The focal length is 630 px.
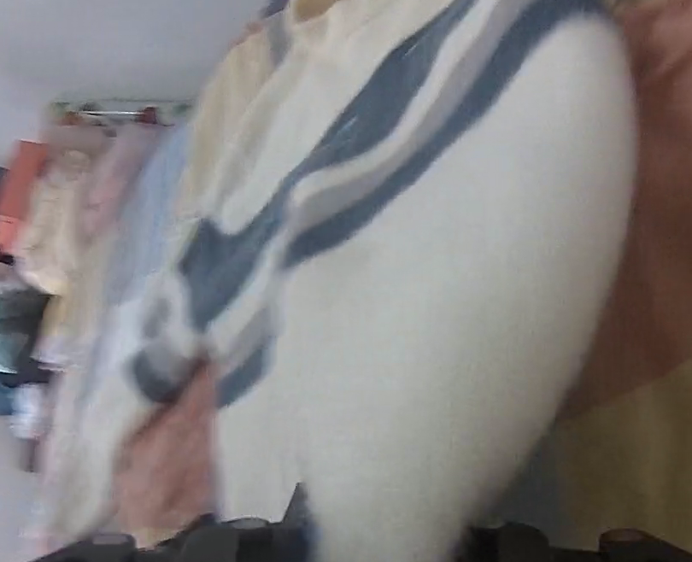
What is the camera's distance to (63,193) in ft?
6.39

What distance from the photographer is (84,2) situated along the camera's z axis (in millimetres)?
1702

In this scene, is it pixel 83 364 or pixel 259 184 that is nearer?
pixel 259 184

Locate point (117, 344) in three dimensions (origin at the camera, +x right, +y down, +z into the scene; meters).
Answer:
(-0.310, 0.081, 0.833)

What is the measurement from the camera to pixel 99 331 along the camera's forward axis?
3.177 ft

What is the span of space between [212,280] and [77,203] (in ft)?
5.30

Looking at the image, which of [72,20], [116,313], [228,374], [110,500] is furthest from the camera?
[72,20]

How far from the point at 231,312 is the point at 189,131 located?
52.6cm

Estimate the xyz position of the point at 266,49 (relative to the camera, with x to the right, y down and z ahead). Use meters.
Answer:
(-0.089, -0.262, 0.692)

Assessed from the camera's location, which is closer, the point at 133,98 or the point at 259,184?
the point at 259,184

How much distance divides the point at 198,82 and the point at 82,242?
0.63m

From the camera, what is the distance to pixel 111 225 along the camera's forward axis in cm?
114.1

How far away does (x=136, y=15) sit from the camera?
1764 millimetres

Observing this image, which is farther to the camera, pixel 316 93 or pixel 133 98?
pixel 133 98

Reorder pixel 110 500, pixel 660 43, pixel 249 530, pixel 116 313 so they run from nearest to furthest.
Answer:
pixel 249 530 < pixel 660 43 < pixel 110 500 < pixel 116 313

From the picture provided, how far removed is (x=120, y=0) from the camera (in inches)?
67.26

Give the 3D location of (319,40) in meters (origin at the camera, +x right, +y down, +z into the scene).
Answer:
(-0.021, -0.194, 0.493)

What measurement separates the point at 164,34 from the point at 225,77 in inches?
49.11

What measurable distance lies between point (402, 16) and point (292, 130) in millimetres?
124

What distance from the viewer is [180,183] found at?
2.576ft

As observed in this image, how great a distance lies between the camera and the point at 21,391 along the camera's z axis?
2113 mm

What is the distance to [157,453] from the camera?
1.676 ft

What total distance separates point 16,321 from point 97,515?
1.53 metres
